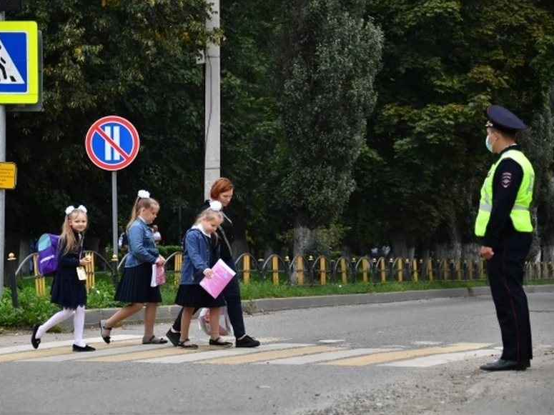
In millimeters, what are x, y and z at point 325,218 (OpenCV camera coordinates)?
(1123, 248, 34205)

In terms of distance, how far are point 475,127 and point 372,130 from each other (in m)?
4.07

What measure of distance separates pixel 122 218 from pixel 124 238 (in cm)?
1971

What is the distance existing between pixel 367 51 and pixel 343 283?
5339 millimetres

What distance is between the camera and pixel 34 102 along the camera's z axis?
1844cm

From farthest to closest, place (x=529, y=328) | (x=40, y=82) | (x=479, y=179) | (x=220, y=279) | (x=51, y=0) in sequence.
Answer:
(x=479, y=179)
(x=51, y=0)
(x=40, y=82)
(x=220, y=279)
(x=529, y=328)

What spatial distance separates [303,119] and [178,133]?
417 cm

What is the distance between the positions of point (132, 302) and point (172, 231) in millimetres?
43331

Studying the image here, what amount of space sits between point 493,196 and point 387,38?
98.7ft

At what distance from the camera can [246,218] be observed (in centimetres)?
5880

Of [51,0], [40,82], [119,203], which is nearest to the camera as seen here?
[40,82]

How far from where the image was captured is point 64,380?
461 inches

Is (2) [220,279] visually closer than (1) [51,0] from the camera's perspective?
Yes

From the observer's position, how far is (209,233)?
48.8ft

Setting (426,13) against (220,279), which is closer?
(220,279)

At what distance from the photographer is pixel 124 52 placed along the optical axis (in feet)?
98.8

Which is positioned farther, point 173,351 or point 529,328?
point 173,351

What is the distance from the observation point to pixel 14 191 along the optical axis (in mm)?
33707

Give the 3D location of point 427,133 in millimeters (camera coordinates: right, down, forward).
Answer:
(3936, -1949, 38831)

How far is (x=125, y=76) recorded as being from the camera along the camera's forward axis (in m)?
29.9

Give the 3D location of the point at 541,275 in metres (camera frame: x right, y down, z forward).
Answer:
(10.64, 2.73, 59.68)

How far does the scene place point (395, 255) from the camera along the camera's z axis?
4508cm

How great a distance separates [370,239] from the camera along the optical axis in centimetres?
4980
